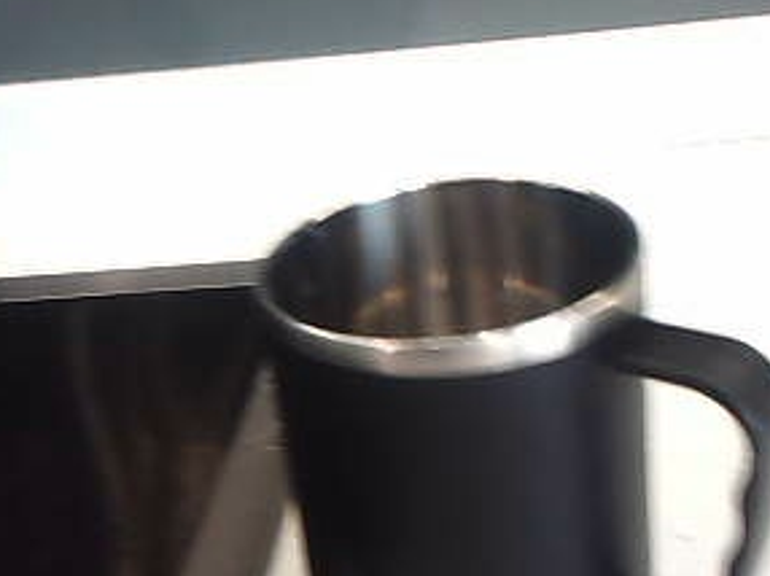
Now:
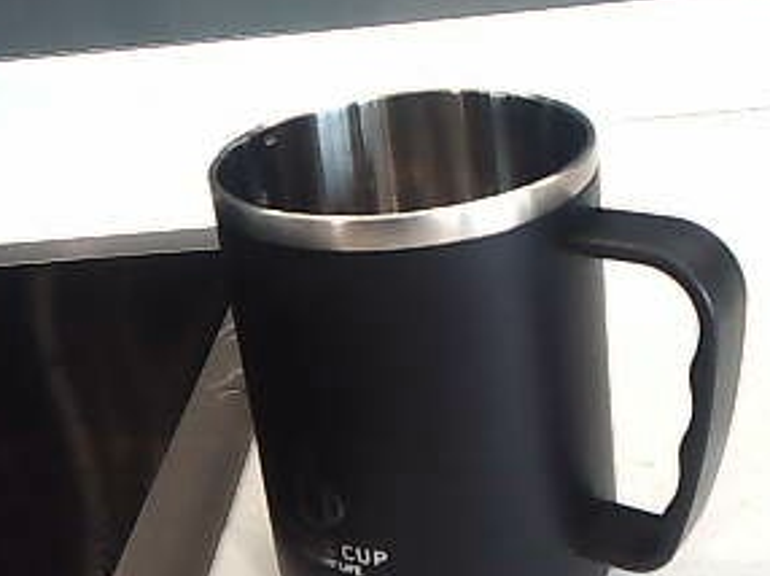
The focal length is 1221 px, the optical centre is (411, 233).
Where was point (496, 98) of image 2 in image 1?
[544, 189]
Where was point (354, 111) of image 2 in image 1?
[400, 204]
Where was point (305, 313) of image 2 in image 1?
[350, 429]
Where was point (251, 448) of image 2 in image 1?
[291, 516]
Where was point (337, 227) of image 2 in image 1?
[383, 353]
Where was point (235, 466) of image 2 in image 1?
[275, 530]
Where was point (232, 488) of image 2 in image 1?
[273, 554]
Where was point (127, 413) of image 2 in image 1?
[166, 443]
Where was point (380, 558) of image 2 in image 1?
out of view
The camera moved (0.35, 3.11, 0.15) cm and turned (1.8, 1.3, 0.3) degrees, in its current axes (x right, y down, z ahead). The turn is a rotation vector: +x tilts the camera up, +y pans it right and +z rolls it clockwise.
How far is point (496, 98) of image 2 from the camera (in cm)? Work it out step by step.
Same point in image 1: (544, 189)
Lens distortion: small
Without the rotation = (544, 189) rotated by (-1.8, -1.3, -0.3) degrees = (516, 227)
Parallax in y = 227 − 98 = 129 px
Pixels from centre = 227 − 233 = -6 px
Depth = (focal length × move down − pixels from centre × move ahead) / parallax = (1221 × 3.11 − (-6) × 0.15) / 129 = (3797.31 − (-0.9)) / 129 = 3798.21 / 129 = 29.4 cm
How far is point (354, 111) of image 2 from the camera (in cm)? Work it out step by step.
Same point in image 1: (400, 204)
Lens distortion: small
Without the rotation = (400, 204) rotated by (-1.8, -1.3, -0.3) degrees = (372, 242)
Parallax in y = 242 − 111 = 131 px
Pixels from centre = 242 − 233 = 9 px
Depth = (focal length × move down − pixels from centre × move ahead) / parallax = (1221 × 3.11 − 9 × 0.15) / 131 = (3797.31 − 1.35) / 131 = 3795.96 / 131 = 29.0 cm
